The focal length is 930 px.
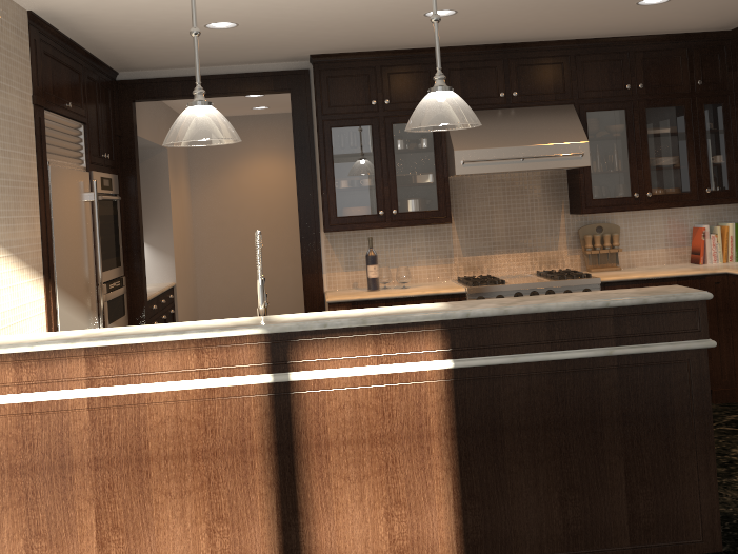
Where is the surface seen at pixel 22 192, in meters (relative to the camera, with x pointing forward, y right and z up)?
(4.32, -1.62, 0.40)

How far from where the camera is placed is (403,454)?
360 centimetres

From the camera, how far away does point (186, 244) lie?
31.6 feet

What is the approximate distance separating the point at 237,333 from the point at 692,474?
1826 millimetres

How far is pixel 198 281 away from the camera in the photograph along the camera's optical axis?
1029 centimetres

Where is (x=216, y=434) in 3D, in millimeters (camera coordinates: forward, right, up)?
(3544, -570, -583)

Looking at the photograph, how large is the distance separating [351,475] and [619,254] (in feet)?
13.1

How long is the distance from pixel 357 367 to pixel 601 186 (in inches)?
144

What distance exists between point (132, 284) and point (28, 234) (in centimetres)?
237

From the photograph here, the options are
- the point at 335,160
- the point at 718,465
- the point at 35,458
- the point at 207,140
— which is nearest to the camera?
the point at 35,458

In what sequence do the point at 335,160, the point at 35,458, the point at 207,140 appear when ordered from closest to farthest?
the point at 35,458 < the point at 207,140 < the point at 335,160

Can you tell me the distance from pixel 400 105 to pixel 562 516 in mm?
3563

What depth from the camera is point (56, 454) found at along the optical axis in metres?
3.51

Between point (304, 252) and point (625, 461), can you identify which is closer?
point (625, 461)

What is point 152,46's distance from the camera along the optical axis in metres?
5.70

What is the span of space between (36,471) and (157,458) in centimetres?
44

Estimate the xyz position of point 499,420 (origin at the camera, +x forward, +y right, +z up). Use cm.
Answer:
(361, 50, -54)

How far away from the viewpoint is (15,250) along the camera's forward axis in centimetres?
418

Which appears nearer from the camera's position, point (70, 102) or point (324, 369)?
point (324, 369)

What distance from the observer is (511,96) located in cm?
653

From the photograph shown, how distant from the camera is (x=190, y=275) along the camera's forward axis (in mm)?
9760

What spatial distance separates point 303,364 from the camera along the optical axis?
3.54 meters

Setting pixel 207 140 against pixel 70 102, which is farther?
pixel 70 102
